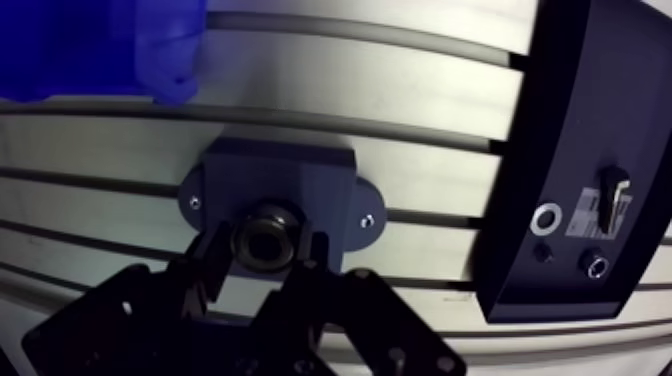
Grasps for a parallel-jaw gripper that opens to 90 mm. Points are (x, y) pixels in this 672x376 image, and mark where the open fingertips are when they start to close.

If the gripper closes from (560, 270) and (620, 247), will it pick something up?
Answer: Yes

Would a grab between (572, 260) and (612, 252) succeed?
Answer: Yes

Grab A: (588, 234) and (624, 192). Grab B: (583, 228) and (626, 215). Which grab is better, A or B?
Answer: B

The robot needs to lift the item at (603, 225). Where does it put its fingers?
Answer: [[590, 207], [626, 196]]

